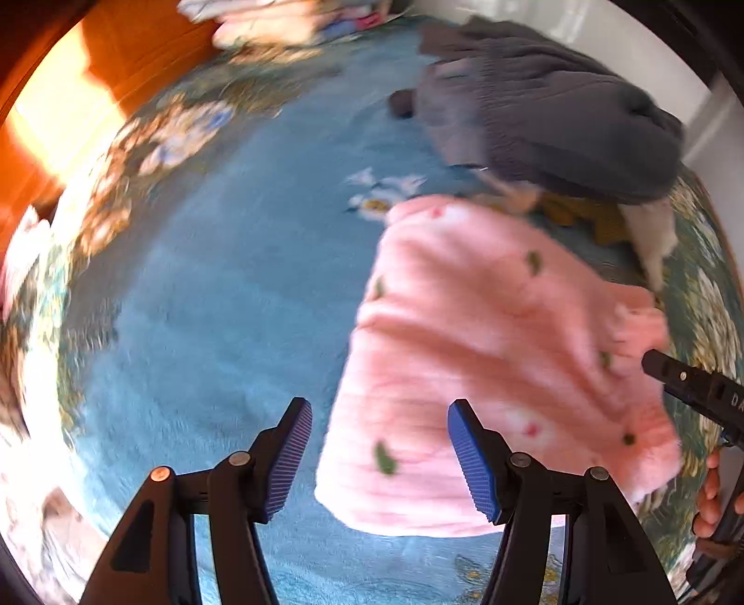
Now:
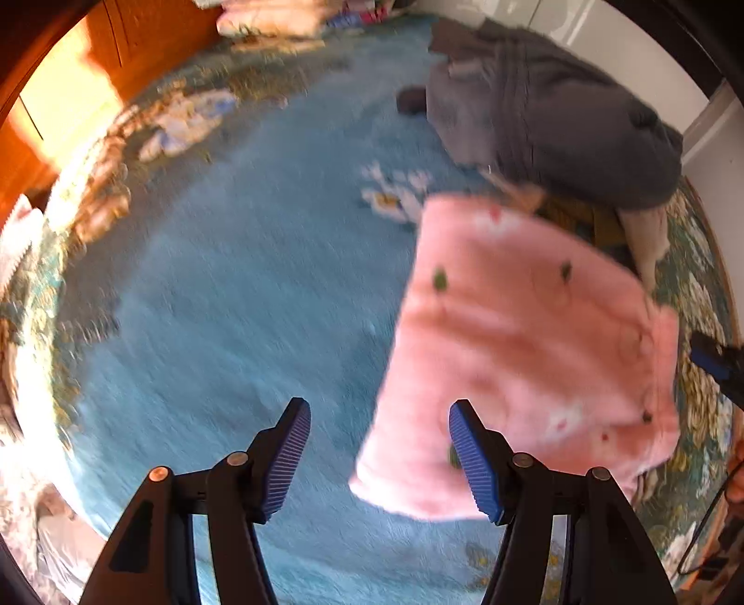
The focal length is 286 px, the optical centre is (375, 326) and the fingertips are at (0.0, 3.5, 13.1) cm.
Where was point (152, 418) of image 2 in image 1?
[149, 423]
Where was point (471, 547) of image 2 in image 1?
[460, 560]
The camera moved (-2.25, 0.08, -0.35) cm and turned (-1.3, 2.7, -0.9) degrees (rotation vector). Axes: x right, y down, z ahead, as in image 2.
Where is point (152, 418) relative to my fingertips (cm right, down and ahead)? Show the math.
Match in image 1: (149, 423)
Lens distortion: too large to triangulate
Depth by eye ≈ 19.2 cm
Right of the camera ≈ -20.5 cm
Down from the camera ≈ 8.5 cm
From the fingertips = (right, down, depth) - fingertips = (-20.5, 8.5, 19.2) - (0.0, 3.5, 13.1) = (-20.5, 5.0, 6.1) cm
Between the fingers? no
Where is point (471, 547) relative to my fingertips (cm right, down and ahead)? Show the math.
Match in image 1: (460, 560)
Lens distortion: too large to triangulate
Depth by eye ≈ 18.9 cm
Right of the camera ≈ 8.6 cm
Down from the camera ≈ 19.9 cm
From the fingertips = (right, down, depth) - fingertips = (8.6, 19.9, 18.9) - (0.0, 3.5, 13.1) = (8.6, 16.4, 5.8) cm
Between the fingers? no
